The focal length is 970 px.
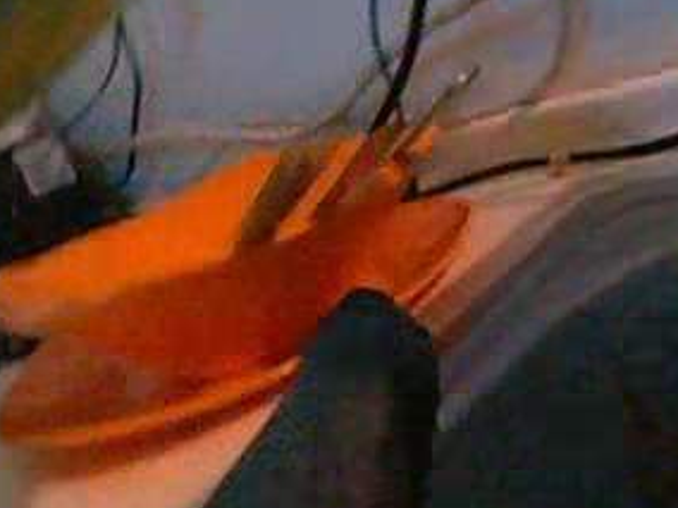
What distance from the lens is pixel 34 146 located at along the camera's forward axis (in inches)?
27.48

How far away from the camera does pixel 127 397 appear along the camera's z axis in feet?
1.230

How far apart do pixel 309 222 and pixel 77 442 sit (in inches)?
4.44

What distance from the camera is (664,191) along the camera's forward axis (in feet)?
1.312

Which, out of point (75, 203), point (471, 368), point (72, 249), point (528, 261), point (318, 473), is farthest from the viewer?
point (75, 203)

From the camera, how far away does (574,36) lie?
0.472 metres

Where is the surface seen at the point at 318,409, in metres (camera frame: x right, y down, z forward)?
(-0.001, 0.012, 0.077)

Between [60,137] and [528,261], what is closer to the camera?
[528,261]

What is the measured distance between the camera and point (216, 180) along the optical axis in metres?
0.486

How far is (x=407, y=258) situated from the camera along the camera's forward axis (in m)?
0.388

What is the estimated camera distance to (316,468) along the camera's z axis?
69mm

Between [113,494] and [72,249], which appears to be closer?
[113,494]

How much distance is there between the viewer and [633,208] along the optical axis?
0.397 meters

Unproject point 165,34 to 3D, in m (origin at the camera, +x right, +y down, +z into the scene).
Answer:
(-0.110, -0.141, 0.642)

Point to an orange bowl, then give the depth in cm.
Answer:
(220,306), 33.7 cm

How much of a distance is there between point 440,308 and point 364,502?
319 millimetres

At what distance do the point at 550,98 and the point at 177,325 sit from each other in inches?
9.82

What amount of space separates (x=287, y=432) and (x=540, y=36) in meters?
0.438
